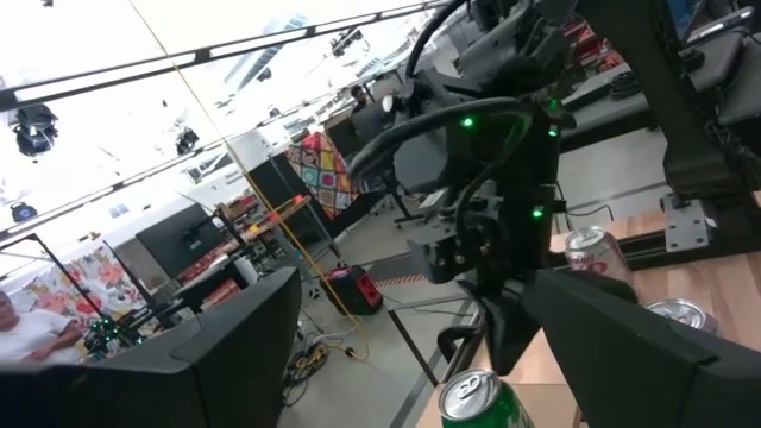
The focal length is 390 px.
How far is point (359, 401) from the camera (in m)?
2.165
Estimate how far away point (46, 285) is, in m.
3.310
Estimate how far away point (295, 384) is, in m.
2.756
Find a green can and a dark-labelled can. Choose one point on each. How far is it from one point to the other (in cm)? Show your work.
Green can: pixel (479, 404), depth ~ 30.6 cm
Dark-labelled can: pixel (592, 251), depth ~ 49.9 cm
Difference in the image plane ~ 22.2 cm
Depth difference = 49.9 - 30.6 = 19.3 cm
Distance = sqrt(difference in the image plane**2 + depth difference**2) = sqrt(22.2**2 + 19.3**2) = 29.4 cm
